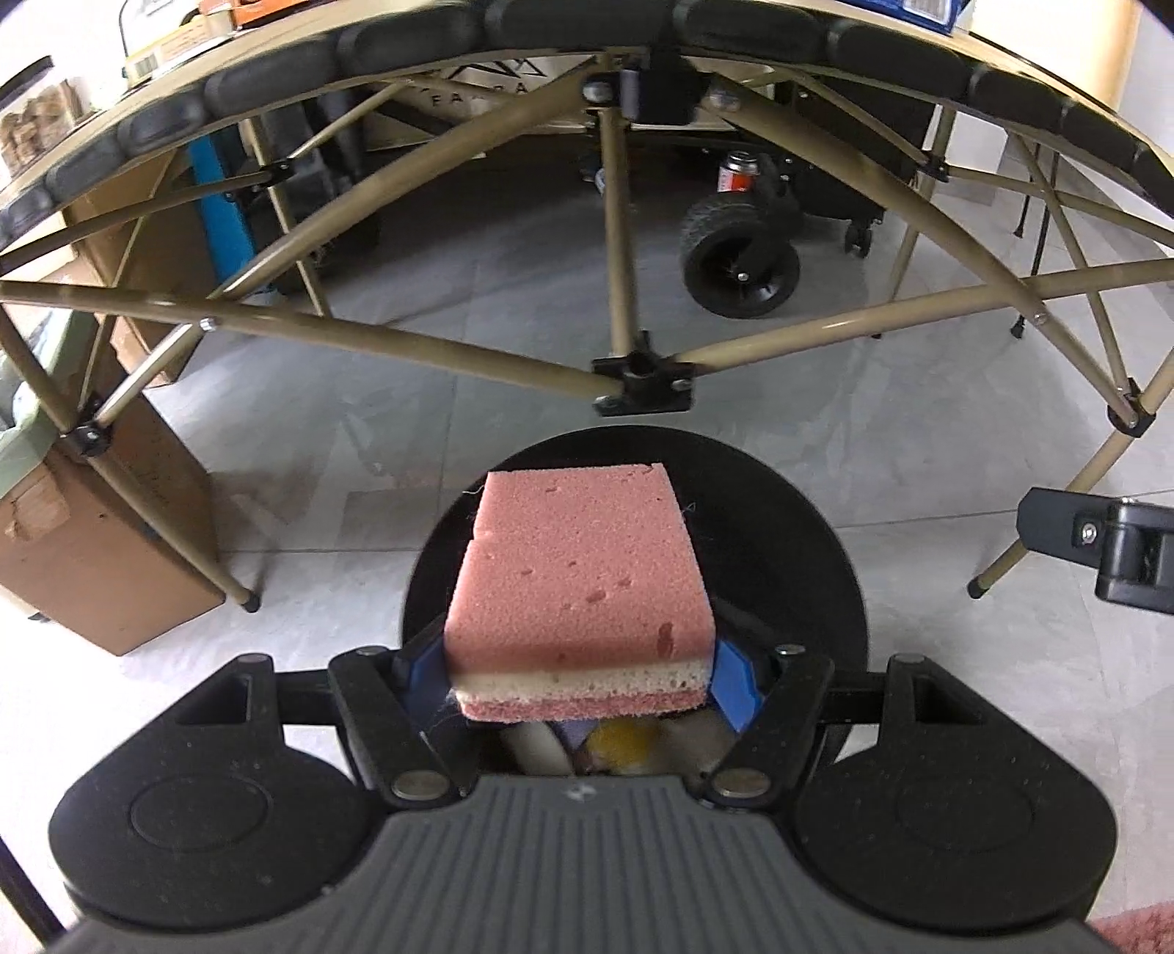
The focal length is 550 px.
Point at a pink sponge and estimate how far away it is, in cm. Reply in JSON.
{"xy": [580, 566], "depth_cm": 15.2}
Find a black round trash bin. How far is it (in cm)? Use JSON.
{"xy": [821, 558], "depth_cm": 26.5}
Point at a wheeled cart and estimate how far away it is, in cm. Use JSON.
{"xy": [740, 257], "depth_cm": 67.1}
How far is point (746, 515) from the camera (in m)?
0.312
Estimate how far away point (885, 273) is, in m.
0.841
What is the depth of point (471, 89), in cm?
44.5
